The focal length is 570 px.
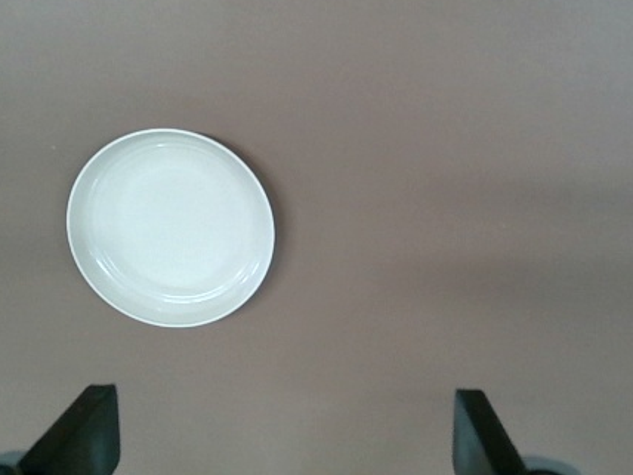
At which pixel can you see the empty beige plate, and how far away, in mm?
[169,227], 570 mm

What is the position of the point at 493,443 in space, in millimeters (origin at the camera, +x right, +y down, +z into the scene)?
(37, 43, 122)

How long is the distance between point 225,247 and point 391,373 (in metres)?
0.222

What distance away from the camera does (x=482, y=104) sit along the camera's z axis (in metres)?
0.528

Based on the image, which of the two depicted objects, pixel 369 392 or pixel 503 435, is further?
pixel 369 392

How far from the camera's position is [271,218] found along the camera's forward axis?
0.542 m

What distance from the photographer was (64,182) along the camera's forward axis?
1.847 feet

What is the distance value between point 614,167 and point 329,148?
0.278 meters

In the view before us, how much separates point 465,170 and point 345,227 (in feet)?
0.424

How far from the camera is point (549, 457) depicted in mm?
647

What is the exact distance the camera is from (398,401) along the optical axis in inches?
24.86

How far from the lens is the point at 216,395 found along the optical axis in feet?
2.085

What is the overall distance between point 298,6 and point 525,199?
0.286m

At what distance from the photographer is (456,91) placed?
1.723 ft

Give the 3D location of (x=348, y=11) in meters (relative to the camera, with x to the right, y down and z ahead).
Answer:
(0.029, -0.205, 0.504)

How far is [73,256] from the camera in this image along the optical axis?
588mm

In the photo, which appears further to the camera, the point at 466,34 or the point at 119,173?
the point at 119,173

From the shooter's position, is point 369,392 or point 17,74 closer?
point 17,74
